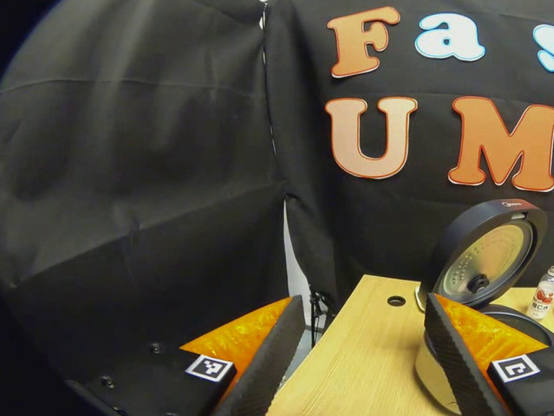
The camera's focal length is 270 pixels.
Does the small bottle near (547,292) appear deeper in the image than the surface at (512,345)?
Yep

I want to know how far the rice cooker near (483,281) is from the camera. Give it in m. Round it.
0.33

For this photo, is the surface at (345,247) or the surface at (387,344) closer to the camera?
surface at (387,344)

